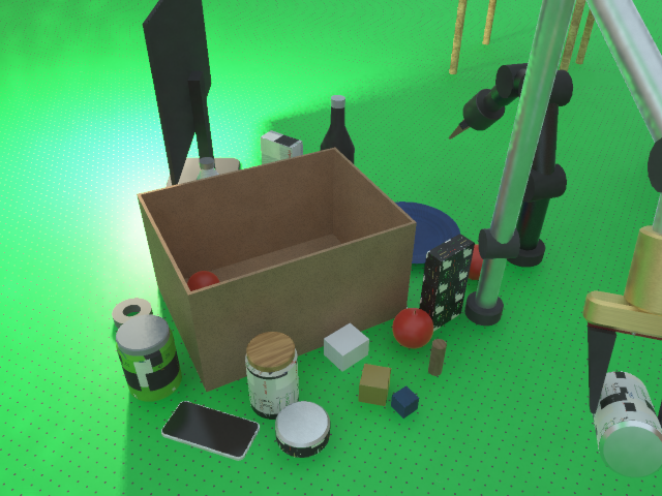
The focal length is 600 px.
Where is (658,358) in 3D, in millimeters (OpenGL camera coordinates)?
(608, -205, -1070)

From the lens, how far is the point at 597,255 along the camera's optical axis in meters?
1.31

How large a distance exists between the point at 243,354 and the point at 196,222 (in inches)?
12.00

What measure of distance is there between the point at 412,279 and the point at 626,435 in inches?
26.77

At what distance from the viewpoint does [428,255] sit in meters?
1.03

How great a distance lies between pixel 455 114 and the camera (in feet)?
6.15

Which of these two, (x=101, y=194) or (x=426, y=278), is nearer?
(x=426, y=278)

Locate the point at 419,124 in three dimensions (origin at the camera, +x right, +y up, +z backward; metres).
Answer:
(0.271, 0.379, -1.812)

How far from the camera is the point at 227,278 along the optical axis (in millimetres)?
1237

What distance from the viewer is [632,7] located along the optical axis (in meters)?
0.64

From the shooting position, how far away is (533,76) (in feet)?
2.73

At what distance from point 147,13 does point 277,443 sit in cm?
221.7

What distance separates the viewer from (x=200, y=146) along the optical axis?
144.0 centimetres

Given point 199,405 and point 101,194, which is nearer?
point 199,405

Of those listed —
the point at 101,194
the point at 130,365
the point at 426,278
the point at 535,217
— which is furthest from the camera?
the point at 101,194

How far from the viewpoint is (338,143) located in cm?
126.7

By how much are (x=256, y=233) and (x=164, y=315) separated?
24.7 cm
